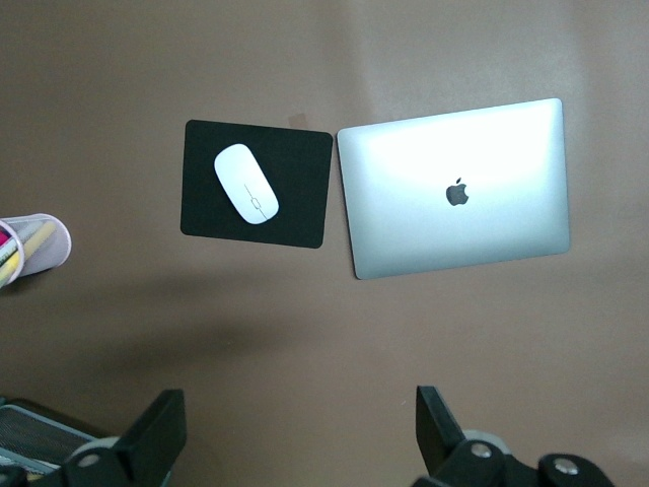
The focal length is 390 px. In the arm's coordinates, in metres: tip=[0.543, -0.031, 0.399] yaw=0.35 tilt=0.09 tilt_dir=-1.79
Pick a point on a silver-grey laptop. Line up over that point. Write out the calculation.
Silver-grey laptop: at (456, 192)
Spot straight below the gripper: (333, 246)
Error right in the image ≈ 0.171 m
Error up in the image ≈ 0.072 m
Image right, in the arm's axes = (cos(yaw), sin(yaw)) = (cos(0.35), sin(0.35)) = (0.939, 0.343)
Image up, in the arm's axes = (-sin(yaw), cos(yaw)) = (-0.343, 0.939)
Move = error right · image right + error up · image up = 0.171 · (0.939, 0.343) + 0.072 · (-0.343, 0.939) = (0.136, 0.126) m
Goal = tip + move = (0.543, -0.031) + (0.136, 0.126) = (0.679, 0.095) m
Length of the move = √(0.136² + 0.126²) = 0.185 m
Already lined up (within 0.02 m)? 0.185 ≥ 0.02, so no
